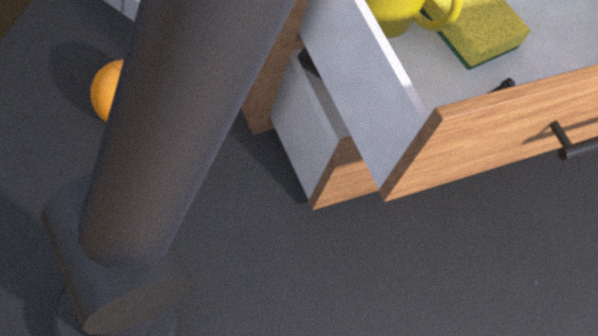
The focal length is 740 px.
- Depth estimate for the sponge at (478, 18), please.
- approx. 756 mm
- What's the depth to point (436, 269)?
- approx. 834 mm
- Work out how far point (238, 181) is from the camera's viewpoint.
- approx. 832 mm
- Which is nearer to us in this shot, point (353, 148) or point (216, 5)?
- point (216, 5)
- Q: distance between the sponge at (478, 18) and point (353, 148)?
- approx. 189 mm
- Quick check: how far is point (216, 5) from point (335, 122)?
- approx. 575 mm
